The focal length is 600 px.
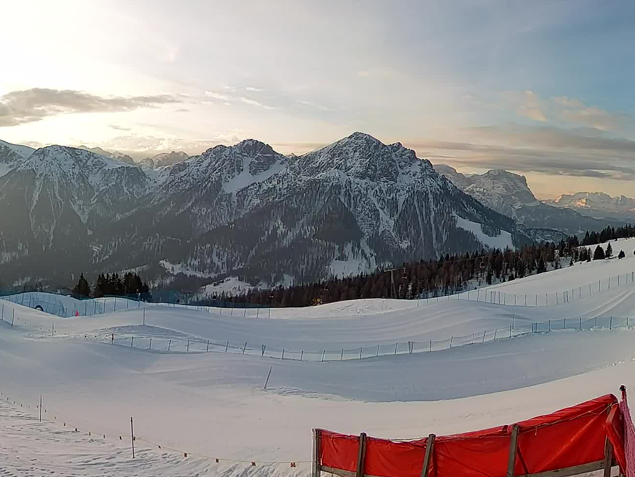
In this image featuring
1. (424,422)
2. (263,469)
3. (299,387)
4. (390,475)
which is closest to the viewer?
(390,475)

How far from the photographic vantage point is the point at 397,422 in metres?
18.6

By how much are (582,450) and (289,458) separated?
9.44 m

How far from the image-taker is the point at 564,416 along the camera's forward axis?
8860 mm

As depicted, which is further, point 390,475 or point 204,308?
point 204,308

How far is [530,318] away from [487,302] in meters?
10.1

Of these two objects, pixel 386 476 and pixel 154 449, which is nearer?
pixel 386 476

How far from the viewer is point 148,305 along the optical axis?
163 feet

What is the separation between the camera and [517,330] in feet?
134

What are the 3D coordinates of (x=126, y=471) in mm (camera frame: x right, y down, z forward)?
(-5014, 6083, 16022)

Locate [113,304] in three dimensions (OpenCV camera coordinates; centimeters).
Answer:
(-1918, 608, 5644)

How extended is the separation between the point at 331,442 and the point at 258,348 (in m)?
26.9

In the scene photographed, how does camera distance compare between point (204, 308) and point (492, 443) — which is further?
point (204, 308)

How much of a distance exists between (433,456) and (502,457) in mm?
1169

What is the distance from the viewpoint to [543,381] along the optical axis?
28.0 m

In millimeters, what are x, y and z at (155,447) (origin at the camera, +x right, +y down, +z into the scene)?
(-4886, 6244, 18339)

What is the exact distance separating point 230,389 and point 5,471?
12.0 m

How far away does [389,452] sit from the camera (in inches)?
407

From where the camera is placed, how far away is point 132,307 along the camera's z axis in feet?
173

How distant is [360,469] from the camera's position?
35.3 feet

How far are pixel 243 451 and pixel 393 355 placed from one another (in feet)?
57.7

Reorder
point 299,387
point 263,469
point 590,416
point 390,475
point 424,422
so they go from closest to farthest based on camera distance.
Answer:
1. point 590,416
2. point 390,475
3. point 263,469
4. point 424,422
5. point 299,387

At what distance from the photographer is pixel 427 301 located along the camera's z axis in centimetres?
4960
